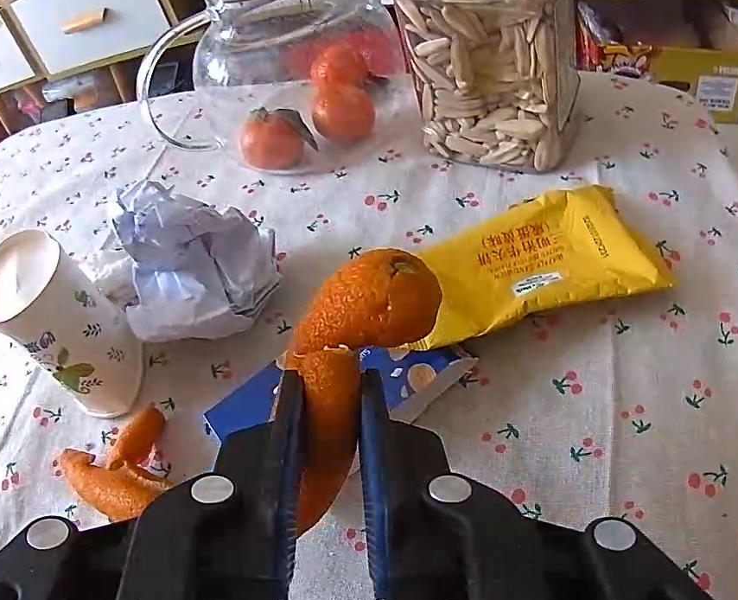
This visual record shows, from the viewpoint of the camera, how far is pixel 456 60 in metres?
0.243

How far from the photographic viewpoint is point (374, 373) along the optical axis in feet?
0.386

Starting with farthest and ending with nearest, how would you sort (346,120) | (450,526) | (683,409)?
(346,120) → (683,409) → (450,526)

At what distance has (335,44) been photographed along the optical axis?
0.911ft

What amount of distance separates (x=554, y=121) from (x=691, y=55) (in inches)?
23.68

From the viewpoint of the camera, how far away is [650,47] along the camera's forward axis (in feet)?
2.112

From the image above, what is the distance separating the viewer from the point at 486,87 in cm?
25.9

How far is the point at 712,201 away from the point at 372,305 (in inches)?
9.43

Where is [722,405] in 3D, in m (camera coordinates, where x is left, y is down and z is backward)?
(-0.149, 0.047, -0.185)

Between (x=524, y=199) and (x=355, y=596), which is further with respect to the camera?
(x=524, y=199)

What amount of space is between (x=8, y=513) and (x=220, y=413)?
0.459 feet

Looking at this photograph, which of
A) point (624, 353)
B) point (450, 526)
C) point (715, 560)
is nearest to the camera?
point (450, 526)

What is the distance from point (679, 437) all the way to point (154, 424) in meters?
0.227

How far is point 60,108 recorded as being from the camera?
966 mm

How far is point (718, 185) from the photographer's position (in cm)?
25.5

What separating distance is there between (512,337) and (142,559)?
0.189 metres

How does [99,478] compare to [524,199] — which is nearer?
[99,478]

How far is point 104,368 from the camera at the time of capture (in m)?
0.228

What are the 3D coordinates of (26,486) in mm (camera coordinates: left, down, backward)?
(174, 101, -223)

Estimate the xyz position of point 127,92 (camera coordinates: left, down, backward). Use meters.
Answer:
(0.513, -0.438, -0.991)

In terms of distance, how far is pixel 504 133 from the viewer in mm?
270

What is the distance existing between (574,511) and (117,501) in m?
0.181

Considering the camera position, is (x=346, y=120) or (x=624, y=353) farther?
(x=346, y=120)
